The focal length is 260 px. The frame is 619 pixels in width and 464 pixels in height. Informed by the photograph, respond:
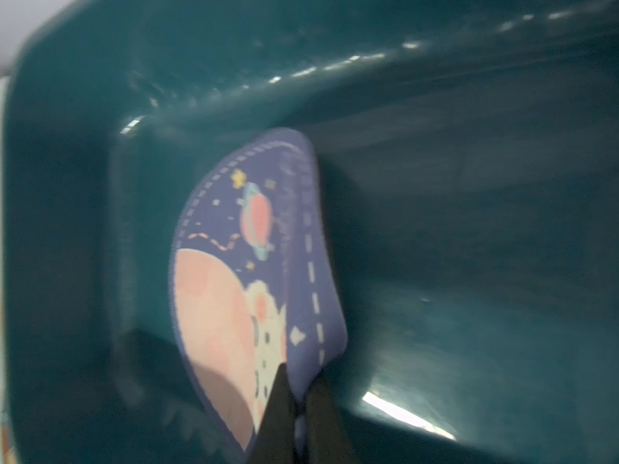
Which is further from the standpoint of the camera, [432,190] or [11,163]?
[11,163]

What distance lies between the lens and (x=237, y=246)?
0.158 meters

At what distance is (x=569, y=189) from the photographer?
0.329ft

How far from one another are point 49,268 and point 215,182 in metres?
0.140

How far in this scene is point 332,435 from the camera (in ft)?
0.211

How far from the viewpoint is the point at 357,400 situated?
13.6 centimetres

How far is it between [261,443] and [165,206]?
0.569 ft

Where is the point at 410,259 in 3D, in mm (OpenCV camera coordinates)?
(45, 12, 123)

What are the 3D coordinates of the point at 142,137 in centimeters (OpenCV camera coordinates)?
(-12.9, -6.8, 19.7)

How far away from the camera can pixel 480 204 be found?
0.111 meters

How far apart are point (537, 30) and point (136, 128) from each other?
0.786 ft

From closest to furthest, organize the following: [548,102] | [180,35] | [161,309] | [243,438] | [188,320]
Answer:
[548,102], [180,35], [243,438], [188,320], [161,309]

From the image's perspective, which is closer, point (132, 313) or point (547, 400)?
point (547, 400)

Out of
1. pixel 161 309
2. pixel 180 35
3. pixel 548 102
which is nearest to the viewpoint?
pixel 548 102

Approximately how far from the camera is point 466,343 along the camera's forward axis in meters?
0.116

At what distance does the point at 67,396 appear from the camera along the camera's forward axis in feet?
0.601

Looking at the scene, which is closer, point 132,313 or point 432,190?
point 432,190

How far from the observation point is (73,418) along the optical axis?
17.6cm

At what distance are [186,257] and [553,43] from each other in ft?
0.677

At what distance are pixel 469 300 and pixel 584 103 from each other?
3.04 inches

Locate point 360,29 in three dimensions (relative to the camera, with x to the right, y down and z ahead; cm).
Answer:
(2.2, -8.5, 11.8)

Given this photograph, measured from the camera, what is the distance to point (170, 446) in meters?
0.164

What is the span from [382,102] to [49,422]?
27.4 cm
